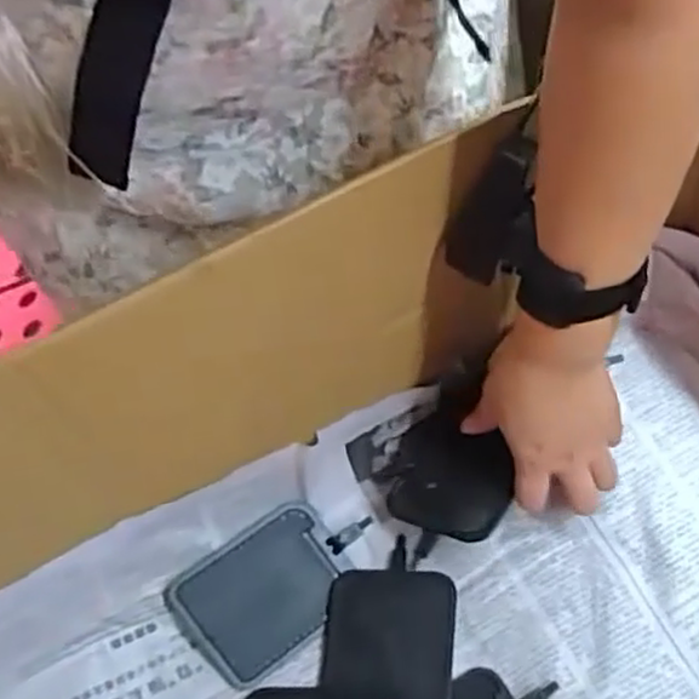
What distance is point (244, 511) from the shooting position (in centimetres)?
53.9

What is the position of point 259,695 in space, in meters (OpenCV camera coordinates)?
(-0.052, 0.212, 0.514)

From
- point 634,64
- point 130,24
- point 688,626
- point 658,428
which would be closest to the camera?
point 634,64

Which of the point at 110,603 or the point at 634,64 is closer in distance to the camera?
the point at 634,64

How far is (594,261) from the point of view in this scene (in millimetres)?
382

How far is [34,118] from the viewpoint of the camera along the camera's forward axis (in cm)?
40.2

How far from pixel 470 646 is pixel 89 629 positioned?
22.5 centimetres

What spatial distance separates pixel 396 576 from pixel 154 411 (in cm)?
19.3

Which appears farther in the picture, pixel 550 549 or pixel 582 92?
pixel 550 549

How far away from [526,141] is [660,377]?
227mm

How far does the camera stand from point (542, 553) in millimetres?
529

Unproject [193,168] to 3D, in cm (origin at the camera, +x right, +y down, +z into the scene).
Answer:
(-7.7, -9.3, 49.1)

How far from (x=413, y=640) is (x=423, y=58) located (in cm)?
33.8

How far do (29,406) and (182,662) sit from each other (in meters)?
0.213

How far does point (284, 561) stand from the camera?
0.545 meters

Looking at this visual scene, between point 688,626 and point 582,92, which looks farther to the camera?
point 688,626

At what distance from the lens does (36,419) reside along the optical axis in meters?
0.406

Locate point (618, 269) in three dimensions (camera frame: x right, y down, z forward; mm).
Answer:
(128, -37, 390)

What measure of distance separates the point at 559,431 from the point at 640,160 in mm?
178

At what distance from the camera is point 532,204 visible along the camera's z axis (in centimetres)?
41.1

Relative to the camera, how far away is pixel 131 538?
502 mm

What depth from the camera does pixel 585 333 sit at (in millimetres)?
417

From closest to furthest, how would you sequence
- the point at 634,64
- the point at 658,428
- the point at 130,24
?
1. the point at 634,64
2. the point at 130,24
3. the point at 658,428
